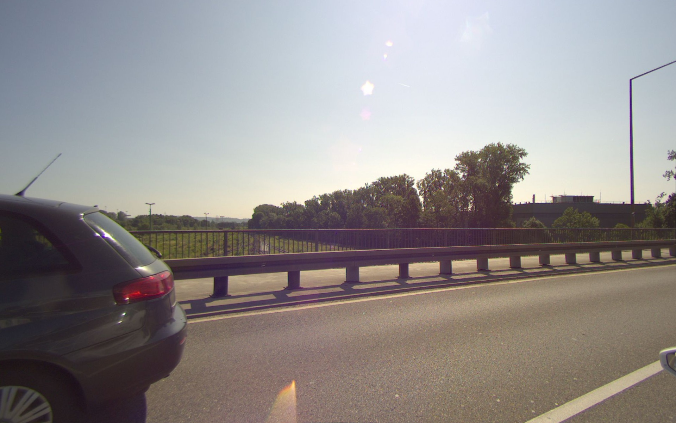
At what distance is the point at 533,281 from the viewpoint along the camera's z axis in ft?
25.7

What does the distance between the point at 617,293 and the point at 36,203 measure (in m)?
8.58

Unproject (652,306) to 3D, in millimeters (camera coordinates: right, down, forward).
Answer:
(5203, 1473, 5784)

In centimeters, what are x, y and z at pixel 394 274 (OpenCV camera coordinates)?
(122, 130, 786)

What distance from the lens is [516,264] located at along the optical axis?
31.6ft

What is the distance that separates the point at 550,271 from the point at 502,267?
1.27 metres

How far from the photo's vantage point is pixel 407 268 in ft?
28.4

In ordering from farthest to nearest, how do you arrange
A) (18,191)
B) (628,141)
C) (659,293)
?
(628,141) → (659,293) → (18,191)

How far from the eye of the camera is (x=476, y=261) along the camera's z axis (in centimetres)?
910

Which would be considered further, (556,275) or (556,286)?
(556,275)

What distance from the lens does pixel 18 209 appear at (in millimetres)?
2068

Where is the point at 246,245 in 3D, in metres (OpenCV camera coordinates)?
(-0.73, 0.24, 2.70)

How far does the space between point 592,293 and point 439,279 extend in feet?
9.10

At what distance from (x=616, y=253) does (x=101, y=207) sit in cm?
1599

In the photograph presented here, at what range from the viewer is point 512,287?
704 cm

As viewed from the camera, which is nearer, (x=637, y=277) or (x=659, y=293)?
(x=659, y=293)

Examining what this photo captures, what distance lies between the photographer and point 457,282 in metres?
7.41

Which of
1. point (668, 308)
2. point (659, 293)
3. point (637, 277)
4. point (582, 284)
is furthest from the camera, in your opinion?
point (637, 277)

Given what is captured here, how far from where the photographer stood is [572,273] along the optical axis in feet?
29.0

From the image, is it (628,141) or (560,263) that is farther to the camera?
(628,141)

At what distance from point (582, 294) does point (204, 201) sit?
6935 mm

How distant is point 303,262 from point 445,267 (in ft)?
12.6

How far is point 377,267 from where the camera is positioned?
893cm
